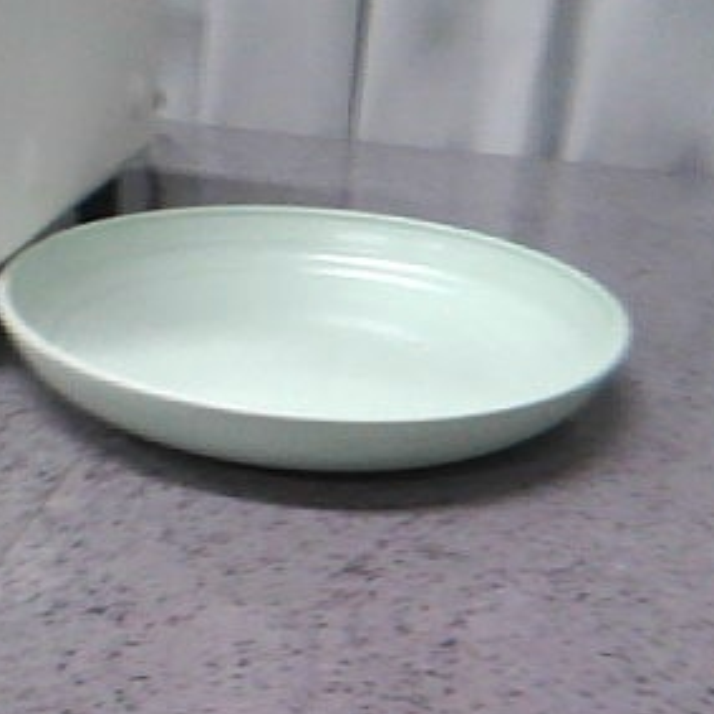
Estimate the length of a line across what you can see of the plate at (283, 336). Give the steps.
Physical span ≈ 17.7 cm
Edges: (1, 318), (618, 360)
Apparent span = √((618 − 1)² + (360 − 318)²) = 618 px
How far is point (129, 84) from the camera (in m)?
0.50
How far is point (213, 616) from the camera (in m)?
0.28
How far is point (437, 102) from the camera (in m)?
0.71
